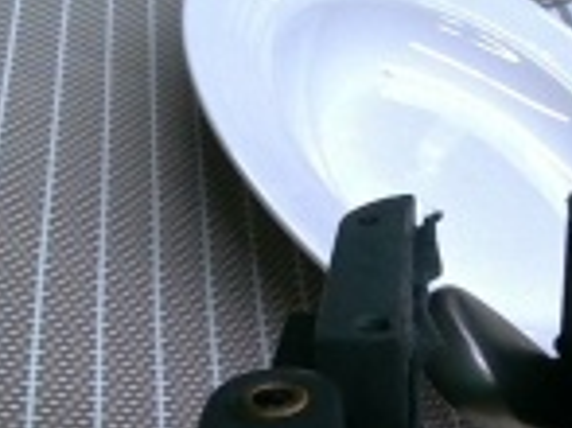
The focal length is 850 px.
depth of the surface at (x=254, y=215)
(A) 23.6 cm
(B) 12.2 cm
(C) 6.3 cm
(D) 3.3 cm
A
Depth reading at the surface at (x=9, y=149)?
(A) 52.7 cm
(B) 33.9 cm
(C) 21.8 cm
C
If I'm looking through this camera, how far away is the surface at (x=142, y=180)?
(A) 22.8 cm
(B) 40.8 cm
A
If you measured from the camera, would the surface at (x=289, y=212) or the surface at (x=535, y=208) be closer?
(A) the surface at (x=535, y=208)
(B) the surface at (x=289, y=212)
B
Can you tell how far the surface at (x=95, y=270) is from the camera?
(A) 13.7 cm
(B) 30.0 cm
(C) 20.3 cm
C
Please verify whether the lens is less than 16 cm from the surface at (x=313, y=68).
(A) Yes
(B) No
B
